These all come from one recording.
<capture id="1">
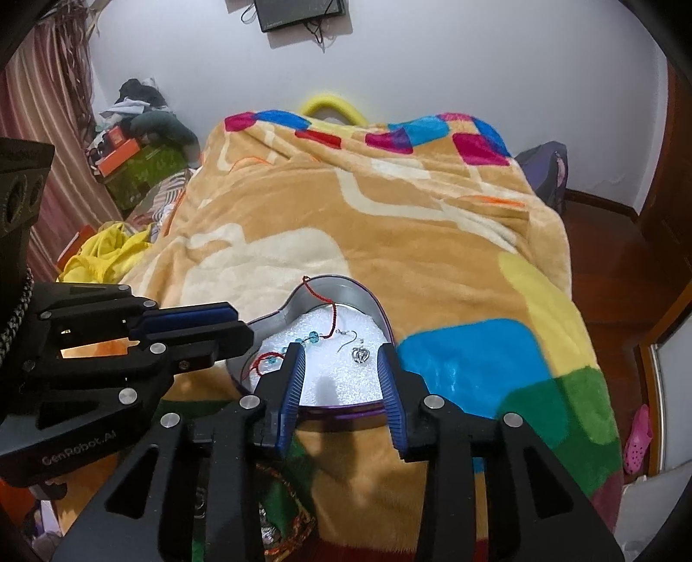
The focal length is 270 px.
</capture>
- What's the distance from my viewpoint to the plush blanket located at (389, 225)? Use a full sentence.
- Relative to the camera, the plush blanket located at (389, 225) sits at a depth of 24.7 cm.
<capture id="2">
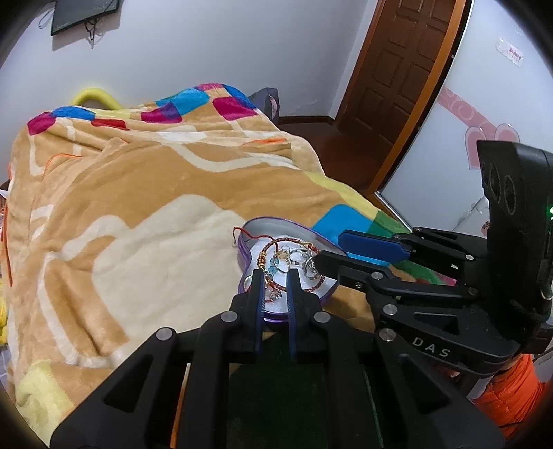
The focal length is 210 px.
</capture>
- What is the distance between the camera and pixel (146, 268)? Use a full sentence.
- Seen from the camera, pixel (146, 268) lies at a depth of 16.8 cm.
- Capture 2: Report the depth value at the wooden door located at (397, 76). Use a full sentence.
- The wooden door located at (397, 76) has a depth from the camera of 120.3 cm.
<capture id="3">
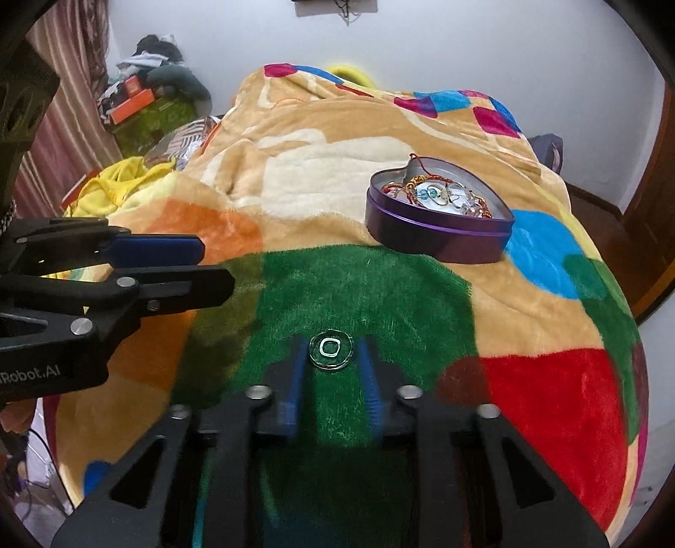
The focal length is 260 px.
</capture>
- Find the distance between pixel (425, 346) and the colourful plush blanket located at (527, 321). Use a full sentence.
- The direct distance between pixel (425, 346) and the colourful plush blanket located at (527, 321) works out to 6.4 cm.
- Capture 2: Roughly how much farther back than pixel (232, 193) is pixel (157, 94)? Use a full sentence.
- Subtracting the depth of pixel (232, 193) from that of pixel (157, 94) gives 69.0 cm.
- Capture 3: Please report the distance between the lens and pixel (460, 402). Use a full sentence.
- The scene depth at pixel (460, 402) is 9.6 cm.
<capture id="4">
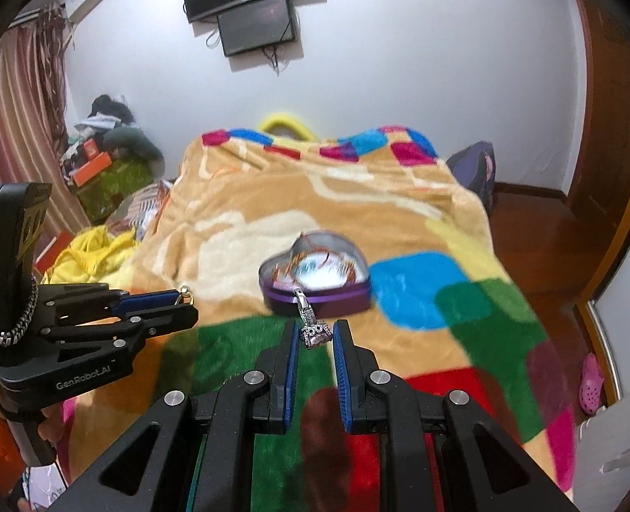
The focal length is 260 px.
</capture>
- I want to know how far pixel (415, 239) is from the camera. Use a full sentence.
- The scene depth at pixel (415, 239) is 28.1 cm.
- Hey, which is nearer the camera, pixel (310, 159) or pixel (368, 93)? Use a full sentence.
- Of pixel (310, 159) and pixel (368, 93), nearest the camera position is pixel (310, 159).
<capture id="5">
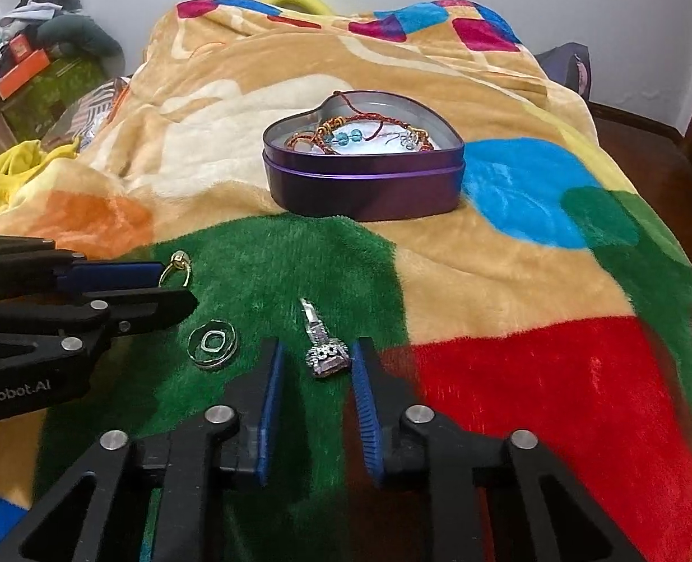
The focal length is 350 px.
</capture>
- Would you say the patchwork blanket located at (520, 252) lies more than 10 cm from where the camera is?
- yes
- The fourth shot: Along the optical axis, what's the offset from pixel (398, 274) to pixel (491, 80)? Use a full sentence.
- From the camera, pixel (491, 80) is more distant than pixel (398, 274) by 68.9 cm.
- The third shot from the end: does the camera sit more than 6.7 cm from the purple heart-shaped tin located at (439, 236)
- yes
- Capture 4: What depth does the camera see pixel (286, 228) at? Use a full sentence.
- The picture puts pixel (286, 228) at a depth of 34.1 cm.
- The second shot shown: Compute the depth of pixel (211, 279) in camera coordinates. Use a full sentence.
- The estimated depth of pixel (211, 279) from the camera is 17.9 cm.
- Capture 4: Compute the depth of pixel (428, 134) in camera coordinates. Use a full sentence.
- Pixel (428, 134) is at a depth of 126.2 cm.
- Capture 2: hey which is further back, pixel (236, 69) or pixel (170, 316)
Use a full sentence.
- As for pixel (236, 69) and pixel (170, 316), the farther away is pixel (236, 69).
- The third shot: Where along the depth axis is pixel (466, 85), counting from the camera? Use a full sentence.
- Seen from the camera, pixel (466, 85) lies at a depth of 90.6 cm.
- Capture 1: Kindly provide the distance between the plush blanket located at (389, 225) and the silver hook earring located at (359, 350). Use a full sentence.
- Between the plush blanket located at (389, 225) and the silver hook earring located at (359, 350), the distance is 13.9 cm.
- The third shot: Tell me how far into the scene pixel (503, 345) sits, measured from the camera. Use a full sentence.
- Looking through the camera, pixel (503, 345) is about 10.8 cm away.
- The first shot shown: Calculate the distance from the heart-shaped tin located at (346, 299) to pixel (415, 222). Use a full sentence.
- The Euclidean distance from the heart-shaped tin located at (346, 299) to pixel (415, 222) measures 12.3 cm.
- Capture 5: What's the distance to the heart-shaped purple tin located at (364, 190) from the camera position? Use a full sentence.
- The z-distance from the camera to the heart-shaped purple tin located at (364, 190) is 15.1 cm.
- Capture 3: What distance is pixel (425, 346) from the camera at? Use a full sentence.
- The range from the camera to pixel (425, 346) is 11.8 cm.
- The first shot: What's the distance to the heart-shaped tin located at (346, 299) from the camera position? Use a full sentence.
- In camera coordinates, the heart-shaped tin located at (346, 299) has a depth of 17.6 cm.
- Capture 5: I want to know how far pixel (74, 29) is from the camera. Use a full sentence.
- The depth of pixel (74, 29) is 86.7 cm.
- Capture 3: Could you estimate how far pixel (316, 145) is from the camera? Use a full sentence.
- The depth of pixel (316, 145) is 27.0 cm.
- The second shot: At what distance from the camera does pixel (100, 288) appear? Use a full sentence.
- The estimated depth of pixel (100, 288) from the camera is 13.6 cm.
